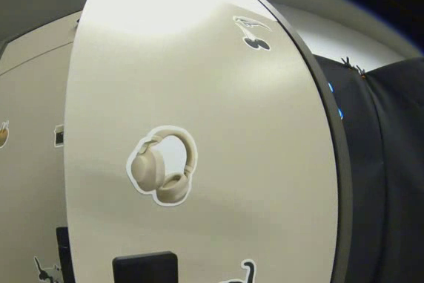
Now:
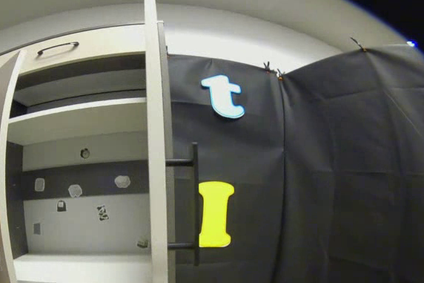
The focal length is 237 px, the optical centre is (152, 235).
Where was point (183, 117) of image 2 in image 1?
hidden
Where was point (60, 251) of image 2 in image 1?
out of view
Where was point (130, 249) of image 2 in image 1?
out of view
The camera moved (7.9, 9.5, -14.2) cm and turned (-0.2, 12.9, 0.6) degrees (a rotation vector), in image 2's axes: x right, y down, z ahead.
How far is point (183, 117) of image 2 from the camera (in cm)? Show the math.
Match in image 1: hidden, so can't triangulate
Estimated depth ≈ 68.7 cm
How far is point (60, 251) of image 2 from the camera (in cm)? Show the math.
Match in image 1: out of view, so can't triangulate
Estimated depth ≈ 78.1 cm
